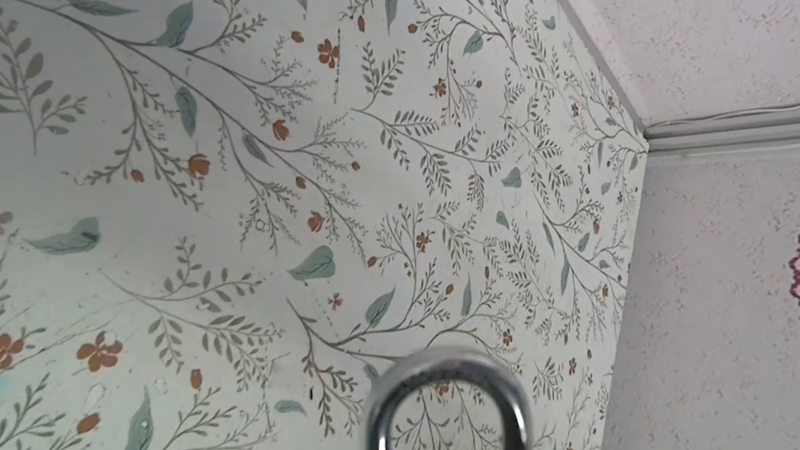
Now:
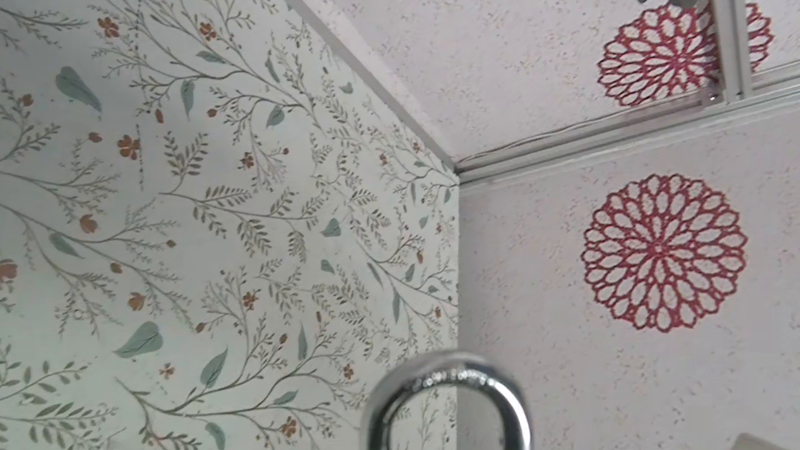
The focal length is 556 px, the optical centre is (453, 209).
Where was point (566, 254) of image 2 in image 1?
[769, 256]
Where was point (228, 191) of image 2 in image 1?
[418, 119]
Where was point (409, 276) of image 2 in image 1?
[582, 245]
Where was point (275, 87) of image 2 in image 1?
[478, 10]
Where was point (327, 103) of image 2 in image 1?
[527, 36]
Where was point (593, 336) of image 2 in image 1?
[791, 360]
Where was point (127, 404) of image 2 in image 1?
[294, 329]
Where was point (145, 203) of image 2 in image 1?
[336, 117]
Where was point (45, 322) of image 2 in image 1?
[229, 227]
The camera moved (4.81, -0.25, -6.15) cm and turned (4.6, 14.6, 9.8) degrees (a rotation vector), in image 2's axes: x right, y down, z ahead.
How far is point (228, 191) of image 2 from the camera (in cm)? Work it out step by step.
Same point in image 1: (418, 119)
Lens distortion: small
With the camera's turn undone = (418, 119) rotated by (-4.6, -14.6, -9.8) degrees = (260, 181)
Disparity in x = 260 - 228 = 32 px
Pixels from centre = 260 - 453 = -193 px
Depth = (focal length * move right - pixels from centre * move ahead) / disparity = (556 * 4.81 - (-193) * (-6.15)) / 32 = (2674.36 - 1186.95) / 32 = 1487.41 / 32 = 46.5 cm
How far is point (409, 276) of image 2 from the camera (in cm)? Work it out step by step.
Same point in image 1: (582, 245)
Lens distortion: small
With the camera's turn undone = (582, 245) rotated by (-4.6, -14.6, -9.8) degrees = (447, 278)
Disparity in x = 447 - 409 = 38 px
Pixels from centre = 447 - 453 = -6 px
Depth = (focal length * move right - pixels from centre * move ahead) / disparity = (556 * 4.81 - (-6) * (-6.15)) / 38 = (2674.36 - 36.9) / 38 = 2637.46 / 38 = 69.4 cm
